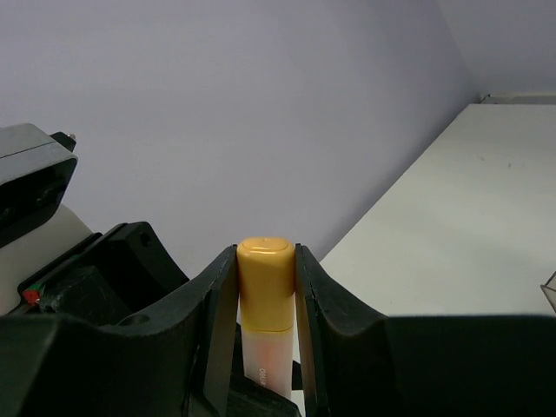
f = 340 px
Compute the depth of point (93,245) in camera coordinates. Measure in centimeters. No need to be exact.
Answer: 15cm
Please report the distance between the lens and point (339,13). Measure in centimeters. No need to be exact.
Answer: 57cm
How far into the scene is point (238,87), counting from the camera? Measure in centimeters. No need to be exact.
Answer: 55cm
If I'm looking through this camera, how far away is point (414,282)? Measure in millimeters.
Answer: 497mm
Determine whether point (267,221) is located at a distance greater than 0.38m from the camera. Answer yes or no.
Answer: yes
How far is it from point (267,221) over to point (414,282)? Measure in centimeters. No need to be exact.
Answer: 28cm
